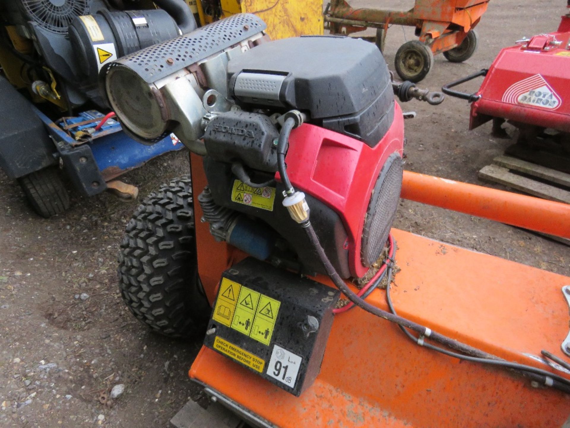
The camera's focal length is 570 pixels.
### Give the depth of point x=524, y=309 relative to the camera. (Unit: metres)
Maybe 1.147 m.

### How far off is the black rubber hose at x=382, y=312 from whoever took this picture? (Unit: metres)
Estimated at 1.052 m.

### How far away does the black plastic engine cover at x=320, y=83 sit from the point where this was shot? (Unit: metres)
About 0.933 m.

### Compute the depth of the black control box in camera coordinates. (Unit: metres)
The camera is 1.129 m from the black control box.

